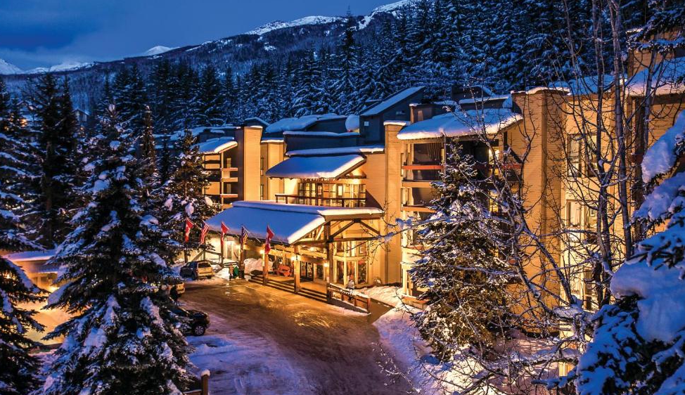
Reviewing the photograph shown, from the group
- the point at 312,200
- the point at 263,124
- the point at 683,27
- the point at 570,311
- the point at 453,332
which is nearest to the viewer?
the point at 683,27

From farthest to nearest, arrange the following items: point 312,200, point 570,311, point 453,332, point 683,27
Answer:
point 312,200
point 453,332
point 570,311
point 683,27

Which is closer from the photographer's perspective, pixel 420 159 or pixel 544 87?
pixel 544 87

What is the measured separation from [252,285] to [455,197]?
20.9 m

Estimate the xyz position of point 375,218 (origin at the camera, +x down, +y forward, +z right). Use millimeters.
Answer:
(1517, 34190, 2447)

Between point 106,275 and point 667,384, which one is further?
point 106,275

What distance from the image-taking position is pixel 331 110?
69133mm

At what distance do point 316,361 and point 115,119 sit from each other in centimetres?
1306

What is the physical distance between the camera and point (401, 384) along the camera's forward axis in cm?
1866

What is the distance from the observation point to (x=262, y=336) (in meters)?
23.7

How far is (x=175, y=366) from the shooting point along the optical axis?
510 inches

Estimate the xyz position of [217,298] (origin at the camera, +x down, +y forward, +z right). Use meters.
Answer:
(6.84, 31.57, -8.46)

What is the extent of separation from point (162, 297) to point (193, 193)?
90.9ft

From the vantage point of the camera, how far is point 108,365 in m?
12.0

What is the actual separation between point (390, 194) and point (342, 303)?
836 centimetres

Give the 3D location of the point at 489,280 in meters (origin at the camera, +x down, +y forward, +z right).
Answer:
(1.25, 7.10, 2.24)

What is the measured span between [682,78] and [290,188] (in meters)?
37.3

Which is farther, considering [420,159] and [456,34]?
[456,34]

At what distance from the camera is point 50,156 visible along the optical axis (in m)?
34.6

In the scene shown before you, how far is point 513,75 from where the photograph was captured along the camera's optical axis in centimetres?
4562

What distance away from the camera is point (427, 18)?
197ft

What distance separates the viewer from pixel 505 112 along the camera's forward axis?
80.8ft

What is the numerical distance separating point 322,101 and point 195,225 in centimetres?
3837
